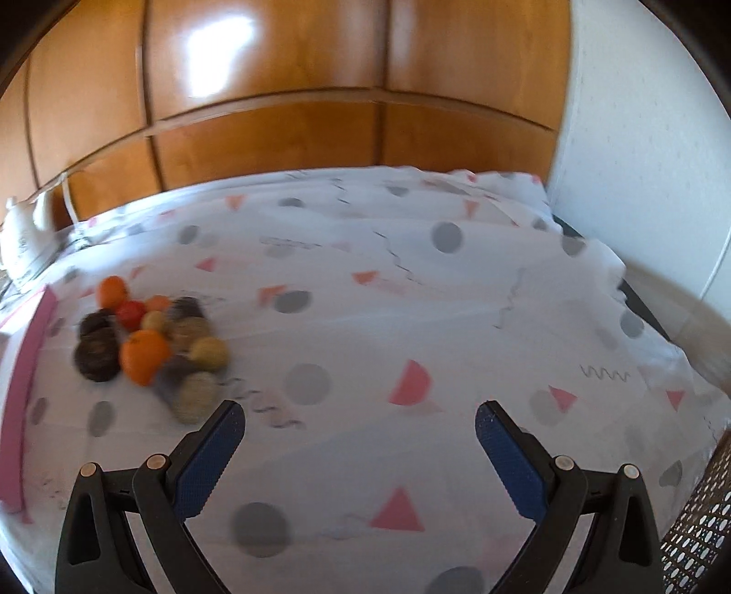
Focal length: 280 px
(1) Check whether the spot at (173,146) lies at a greater depth than the spot at (548,194). (yes/no)
Solution: No.
(2) Check whether the spot at (485,145) lies at a greater depth than the spot at (491,98). (yes/no)
Solution: Yes.
(3) Check whether the spot at (299,331) lies at a greater depth than the spot at (460,379). (yes/no)
Solution: Yes.
(4) What's the depth of the spot at (516,372) in this frame?
Solution: About 0.179 m.
